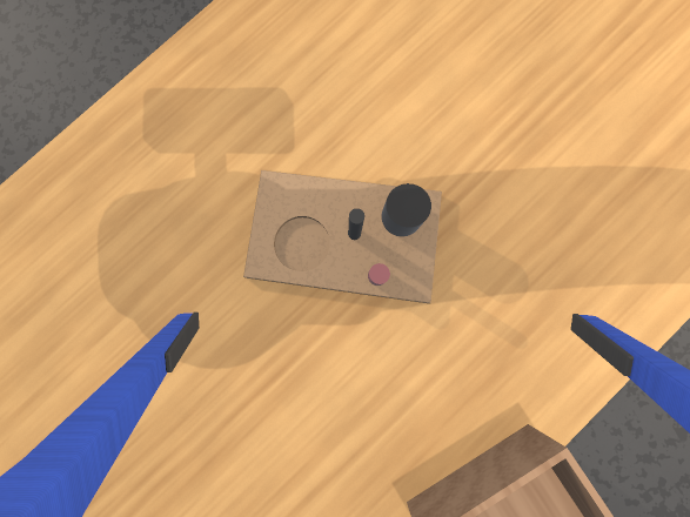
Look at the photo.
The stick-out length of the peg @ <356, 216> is 2.0 inches.
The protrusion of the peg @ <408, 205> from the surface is 1.2 inches.
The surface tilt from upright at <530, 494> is 90 deg.
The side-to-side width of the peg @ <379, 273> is 0.5 inches.
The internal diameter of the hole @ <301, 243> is 1.3 inches.
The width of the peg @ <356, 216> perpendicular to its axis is 0.3 inches.
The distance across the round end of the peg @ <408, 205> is 1.0 inches.
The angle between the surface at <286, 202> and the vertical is 90 deg.
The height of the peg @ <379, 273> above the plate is 0.6 inches.
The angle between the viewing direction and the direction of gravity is 7 deg.
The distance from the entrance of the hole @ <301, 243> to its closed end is 0.2 inches.
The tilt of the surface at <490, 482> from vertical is 0 deg.
